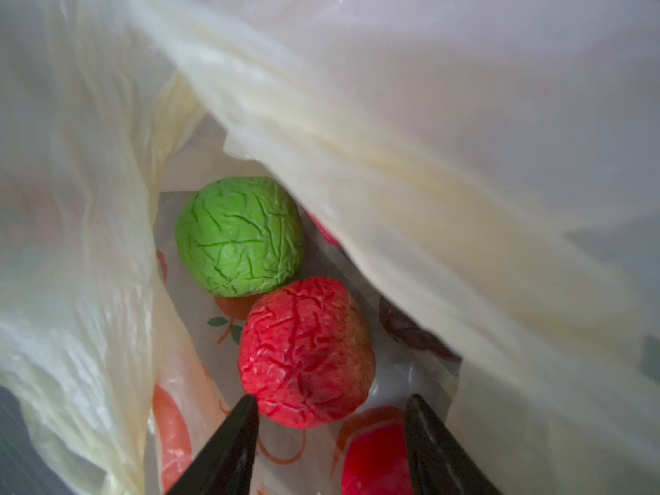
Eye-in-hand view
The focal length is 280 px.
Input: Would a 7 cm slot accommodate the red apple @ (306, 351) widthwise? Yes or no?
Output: yes
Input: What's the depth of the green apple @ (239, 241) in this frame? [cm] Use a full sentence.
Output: The estimated depth of the green apple @ (239, 241) from the camera is 12.0 cm.
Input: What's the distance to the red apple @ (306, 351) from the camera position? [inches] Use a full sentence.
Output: The distance between the lens and the red apple @ (306, 351) is 4.3 in.
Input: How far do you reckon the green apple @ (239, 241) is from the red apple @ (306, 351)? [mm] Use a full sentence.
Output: The direct distance between the green apple @ (239, 241) and the red apple @ (306, 351) works out to 52 mm.
